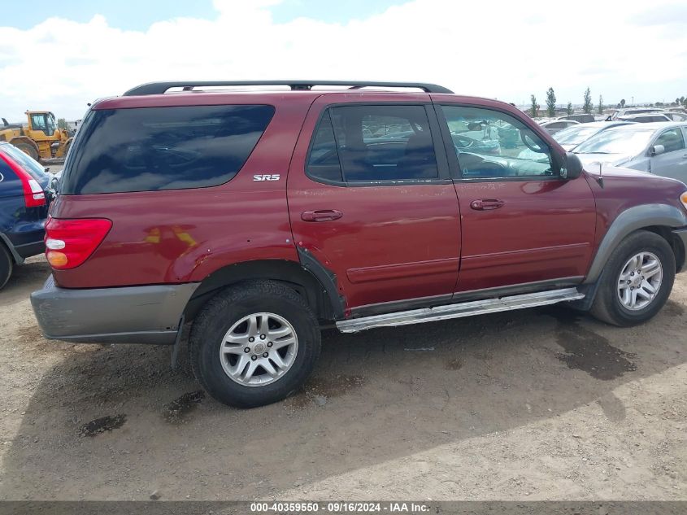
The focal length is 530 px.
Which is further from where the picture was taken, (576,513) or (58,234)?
(58,234)

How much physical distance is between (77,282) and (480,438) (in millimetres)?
2442

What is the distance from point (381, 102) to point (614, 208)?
2008 millimetres

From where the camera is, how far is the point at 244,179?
10.5 feet

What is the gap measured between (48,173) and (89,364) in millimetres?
3666

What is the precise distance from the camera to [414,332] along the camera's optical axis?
4492 millimetres

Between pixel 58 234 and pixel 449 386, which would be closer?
pixel 58 234

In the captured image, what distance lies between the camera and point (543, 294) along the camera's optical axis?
4.08 metres

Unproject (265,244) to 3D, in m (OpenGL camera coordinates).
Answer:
(-0.46, 0.08, -3.18)

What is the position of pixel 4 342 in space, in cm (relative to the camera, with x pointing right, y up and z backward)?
(-288, -72, -454)

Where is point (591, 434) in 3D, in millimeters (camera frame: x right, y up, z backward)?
(1408, -1002, -3035)

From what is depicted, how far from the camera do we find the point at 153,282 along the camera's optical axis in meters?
3.09

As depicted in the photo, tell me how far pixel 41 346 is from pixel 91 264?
1.92 meters

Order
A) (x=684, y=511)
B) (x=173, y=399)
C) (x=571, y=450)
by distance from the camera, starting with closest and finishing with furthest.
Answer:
(x=684, y=511) → (x=571, y=450) → (x=173, y=399)

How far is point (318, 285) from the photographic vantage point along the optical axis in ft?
11.5

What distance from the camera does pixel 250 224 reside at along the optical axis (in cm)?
315

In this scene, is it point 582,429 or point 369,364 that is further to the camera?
point 369,364

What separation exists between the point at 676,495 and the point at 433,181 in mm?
2184

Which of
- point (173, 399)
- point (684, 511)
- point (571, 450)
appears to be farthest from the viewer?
point (173, 399)

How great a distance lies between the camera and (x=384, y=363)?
13.1ft

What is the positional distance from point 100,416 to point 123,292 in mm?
908

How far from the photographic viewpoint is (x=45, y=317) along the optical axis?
3064 millimetres

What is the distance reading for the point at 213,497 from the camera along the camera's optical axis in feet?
8.57
